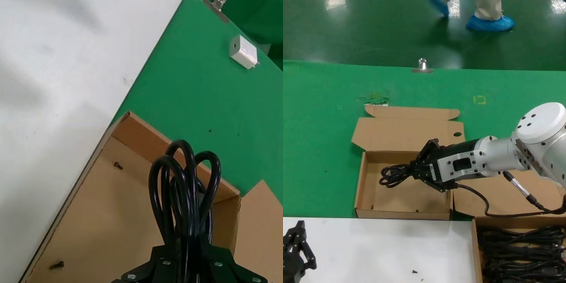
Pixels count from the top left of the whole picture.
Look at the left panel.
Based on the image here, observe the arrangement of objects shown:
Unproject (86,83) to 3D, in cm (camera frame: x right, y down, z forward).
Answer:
(-6.6, -7.0, 36.6)

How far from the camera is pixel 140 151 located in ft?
1.171

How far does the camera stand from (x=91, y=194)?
317 mm

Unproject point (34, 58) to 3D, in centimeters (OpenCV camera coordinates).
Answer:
(-11.8, -9.3, 34.2)

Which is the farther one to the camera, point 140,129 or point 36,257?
point 140,129

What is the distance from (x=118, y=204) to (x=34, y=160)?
0.317 ft

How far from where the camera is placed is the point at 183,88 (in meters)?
0.455

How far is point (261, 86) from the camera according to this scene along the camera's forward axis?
0.583 metres

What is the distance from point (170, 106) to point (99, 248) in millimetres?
217

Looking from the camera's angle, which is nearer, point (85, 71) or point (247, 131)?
point (85, 71)

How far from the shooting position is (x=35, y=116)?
0.318m

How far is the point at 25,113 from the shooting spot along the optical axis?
313mm

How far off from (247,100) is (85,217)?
37.7 cm

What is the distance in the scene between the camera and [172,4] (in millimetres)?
524

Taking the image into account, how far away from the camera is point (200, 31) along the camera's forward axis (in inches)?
21.07

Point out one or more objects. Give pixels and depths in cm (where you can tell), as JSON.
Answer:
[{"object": "empty box", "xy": [97, 230], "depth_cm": 30.5}, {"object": "white adapter", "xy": [244, 51], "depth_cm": 54.7}, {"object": "coiled cord", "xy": [183, 191]}]

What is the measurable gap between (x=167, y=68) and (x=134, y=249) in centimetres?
26.6

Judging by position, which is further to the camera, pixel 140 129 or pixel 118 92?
pixel 118 92
